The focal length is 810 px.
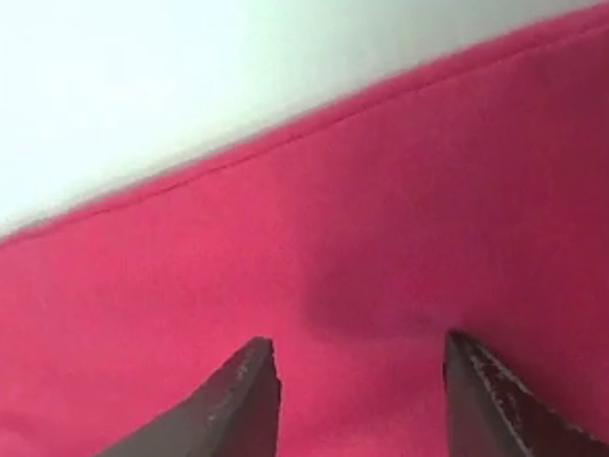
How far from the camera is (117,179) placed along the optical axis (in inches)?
7.73

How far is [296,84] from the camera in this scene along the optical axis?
6.03 inches

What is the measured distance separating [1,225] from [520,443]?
7.25 inches

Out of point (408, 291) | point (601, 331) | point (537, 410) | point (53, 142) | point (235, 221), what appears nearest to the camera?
point (537, 410)

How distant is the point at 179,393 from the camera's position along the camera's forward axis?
200 mm

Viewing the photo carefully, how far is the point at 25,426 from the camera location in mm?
248

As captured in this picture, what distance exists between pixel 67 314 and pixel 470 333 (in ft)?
0.390

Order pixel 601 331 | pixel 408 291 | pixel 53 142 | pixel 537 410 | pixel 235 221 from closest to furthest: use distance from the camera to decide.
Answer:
1. pixel 537 410
2. pixel 601 331
3. pixel 408 291
4. pixel 235 221
5. pixel 53 142

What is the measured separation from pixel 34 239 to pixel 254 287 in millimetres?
77

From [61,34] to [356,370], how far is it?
0.104m

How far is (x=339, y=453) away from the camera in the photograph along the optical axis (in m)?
0.171

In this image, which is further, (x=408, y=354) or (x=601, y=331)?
(x=408, y=354)

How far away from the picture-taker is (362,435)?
0.166 meters

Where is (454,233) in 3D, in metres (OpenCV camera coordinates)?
(0.026, 0.001, 0.138)

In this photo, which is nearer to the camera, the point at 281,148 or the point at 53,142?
the point at 281,148

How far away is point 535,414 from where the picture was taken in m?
0.100

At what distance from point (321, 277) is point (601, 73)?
68mm

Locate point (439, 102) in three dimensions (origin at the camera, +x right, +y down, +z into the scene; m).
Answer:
(0.022, -0.021, 0.132)

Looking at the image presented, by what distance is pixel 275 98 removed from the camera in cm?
15.8

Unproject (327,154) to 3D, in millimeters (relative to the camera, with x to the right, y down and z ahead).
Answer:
(4, -14, 150)

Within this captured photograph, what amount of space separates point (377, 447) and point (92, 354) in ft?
0.286

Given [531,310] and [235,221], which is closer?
[531,310]

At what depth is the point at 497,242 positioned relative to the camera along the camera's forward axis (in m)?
0.134
